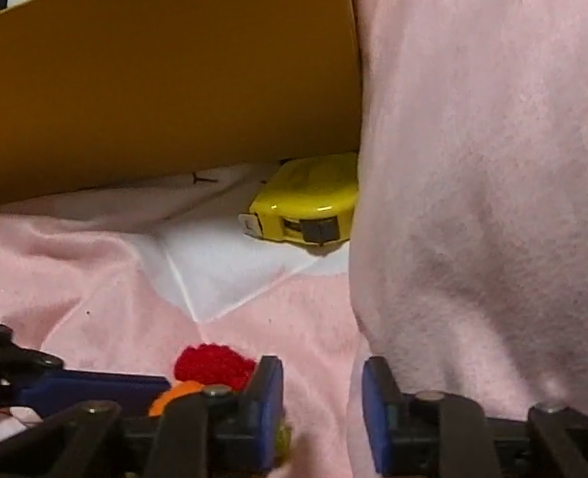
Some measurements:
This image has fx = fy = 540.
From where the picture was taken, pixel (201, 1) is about 0.185 metres away.
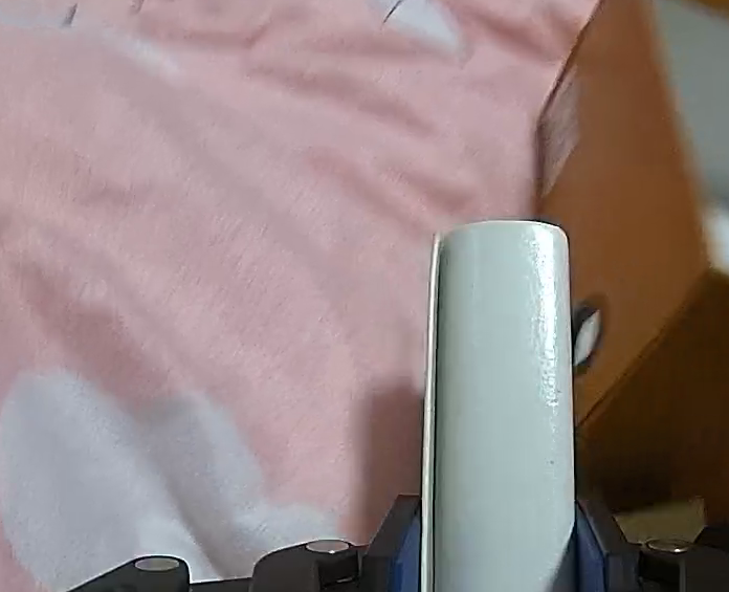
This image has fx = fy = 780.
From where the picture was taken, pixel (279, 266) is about 0.221 metres away.
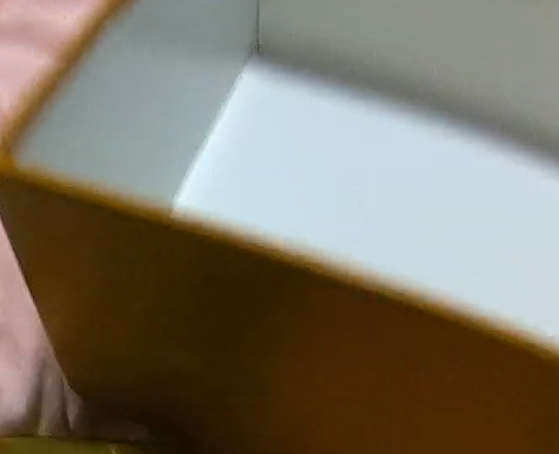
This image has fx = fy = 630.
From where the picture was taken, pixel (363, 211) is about 0.276 metres away.
